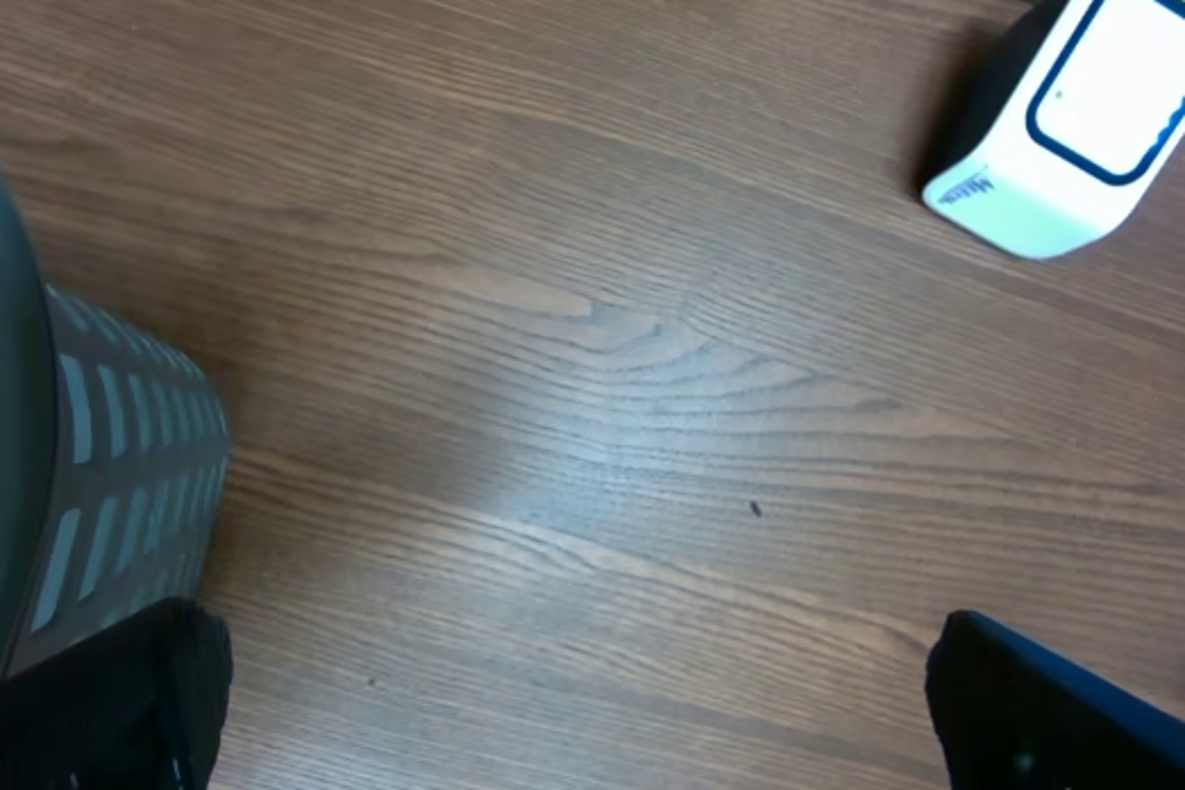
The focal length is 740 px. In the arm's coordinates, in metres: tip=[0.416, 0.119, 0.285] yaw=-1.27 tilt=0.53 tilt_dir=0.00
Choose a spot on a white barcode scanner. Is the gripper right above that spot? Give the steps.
White barcode scanner: at (1104, 71)
Going straight down, the gripper lands at: (474, 475)
Offset right in the picture ≈ 0.300 m
Offset up in the picture ≈ 0.201 m
Picture right, in the arm's axes = (cos(yaw), sin(yaw)) = (cos(-1.27), sin(-1.27)) = (0.296, -0.955)
Picture up, in the arm's axes = (-sin(yaw), cos(yaw)) = (0.955, 0.296)
Move = offset right × picture right + offset up × picture up = 0.300 × (0.296, -0.955) + 0.201 × (0.955, 0.296) = (0.281, -0.227) m
New position = tip + move = (0.416, 0.119) + (0.281, -0.227) = (0.697, -0.108) m
Distance to move = √(0.281² + (-0.227)²) = 0.361 m
Lined up (within 0.02 m)? 0.361 ≥ 0.02, so no
